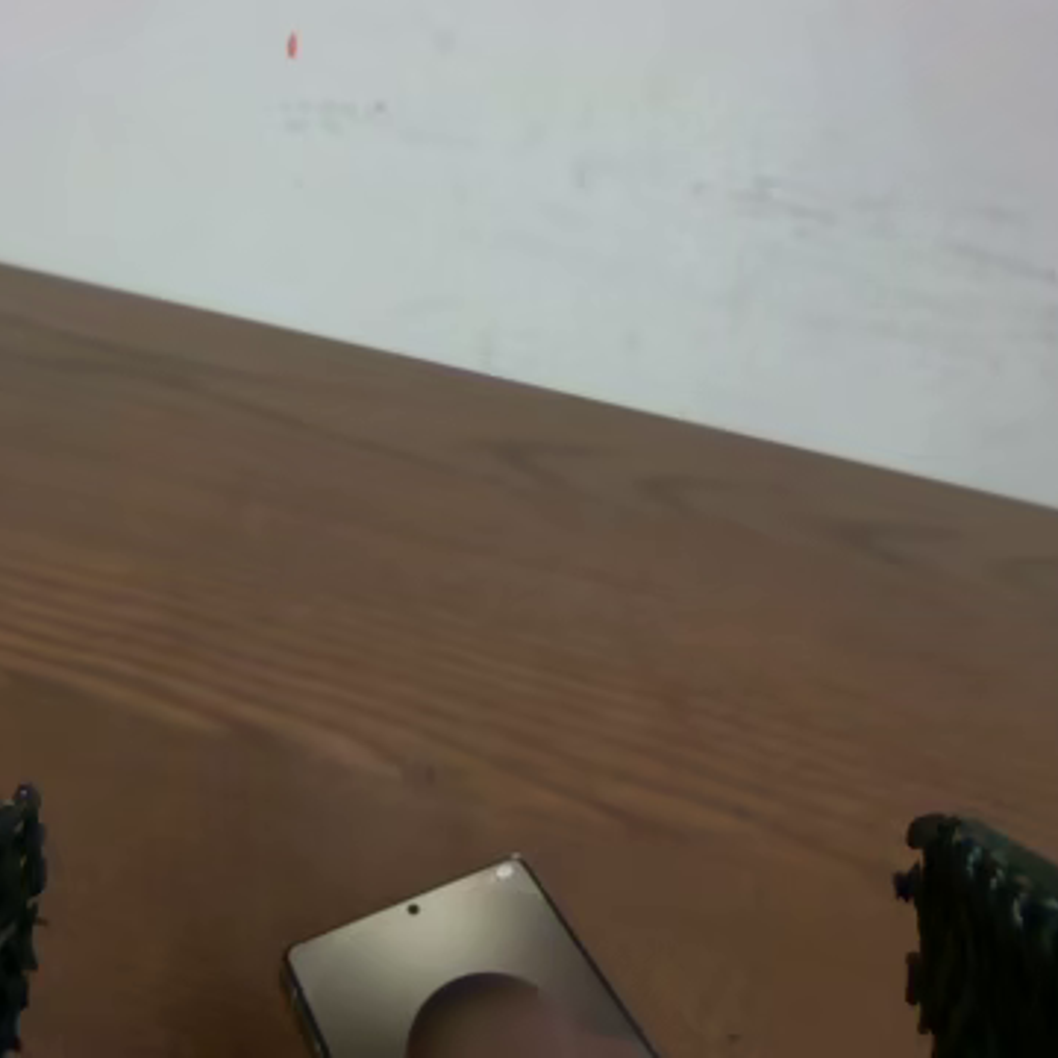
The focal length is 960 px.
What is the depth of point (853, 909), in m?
0.311
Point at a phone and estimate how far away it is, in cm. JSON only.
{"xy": [448, 980], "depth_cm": 25.1}
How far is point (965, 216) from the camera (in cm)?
54.6
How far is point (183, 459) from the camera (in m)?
0.458
